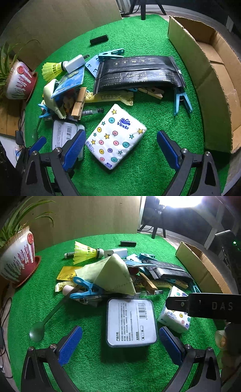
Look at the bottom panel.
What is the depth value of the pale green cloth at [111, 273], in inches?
5.3 in or so.
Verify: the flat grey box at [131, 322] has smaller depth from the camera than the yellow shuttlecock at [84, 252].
Yes
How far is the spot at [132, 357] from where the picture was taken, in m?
The camera is 0.113 m from the spot at [132, 357].
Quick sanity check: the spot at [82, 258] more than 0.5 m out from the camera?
No
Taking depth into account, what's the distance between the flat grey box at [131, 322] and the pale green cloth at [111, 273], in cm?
Roughly 7.8 cm.
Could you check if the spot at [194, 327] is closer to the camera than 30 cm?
Yes
